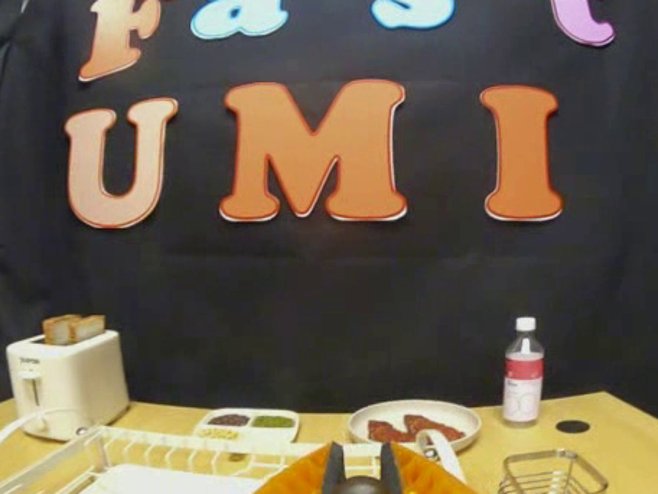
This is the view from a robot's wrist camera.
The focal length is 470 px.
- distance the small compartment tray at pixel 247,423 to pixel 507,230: 61.7 centimetres
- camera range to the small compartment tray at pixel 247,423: 70.0 centimetres
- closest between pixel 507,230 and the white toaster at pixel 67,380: The white toaster at pixel 67,380
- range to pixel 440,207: 87.6 centimetres
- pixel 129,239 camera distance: 92.6 centimetres
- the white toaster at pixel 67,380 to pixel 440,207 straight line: 72.2 centimetres
